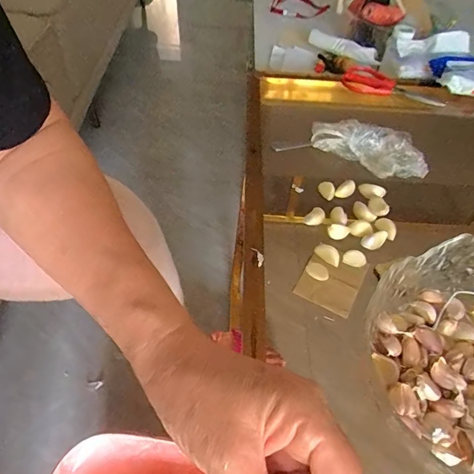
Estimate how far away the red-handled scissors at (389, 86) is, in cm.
65.4
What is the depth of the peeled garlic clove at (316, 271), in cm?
39.2
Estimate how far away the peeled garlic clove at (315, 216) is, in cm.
44.5
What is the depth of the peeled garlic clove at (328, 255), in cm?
40.3
